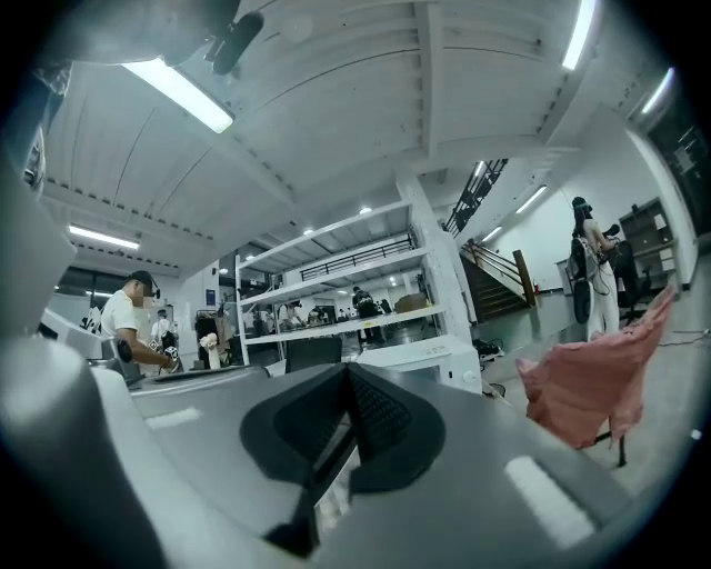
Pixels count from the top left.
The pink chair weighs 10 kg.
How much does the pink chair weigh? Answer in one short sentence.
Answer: The pink chair weighs 10 kg.
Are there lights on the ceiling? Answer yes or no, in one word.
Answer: Yes
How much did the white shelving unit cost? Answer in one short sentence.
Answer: I can't tell from the photo how much the shelving unit cost.
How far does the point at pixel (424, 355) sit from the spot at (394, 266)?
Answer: 103 cm
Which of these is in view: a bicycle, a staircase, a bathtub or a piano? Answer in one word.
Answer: Staircase
